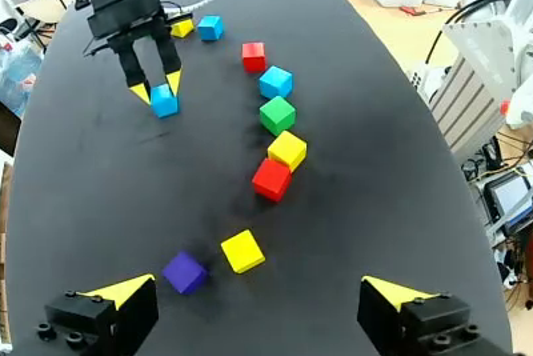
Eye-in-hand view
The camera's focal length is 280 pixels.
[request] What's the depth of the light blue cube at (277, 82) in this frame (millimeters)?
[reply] Looks like 330 mm.
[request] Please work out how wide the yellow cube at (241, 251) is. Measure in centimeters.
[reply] 3 cm wide.
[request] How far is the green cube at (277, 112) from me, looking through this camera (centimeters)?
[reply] I'd say 31 cm.
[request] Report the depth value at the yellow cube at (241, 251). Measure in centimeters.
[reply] I'd estimate 26 cm.
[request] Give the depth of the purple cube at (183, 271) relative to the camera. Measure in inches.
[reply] Somewhere near 10 in.
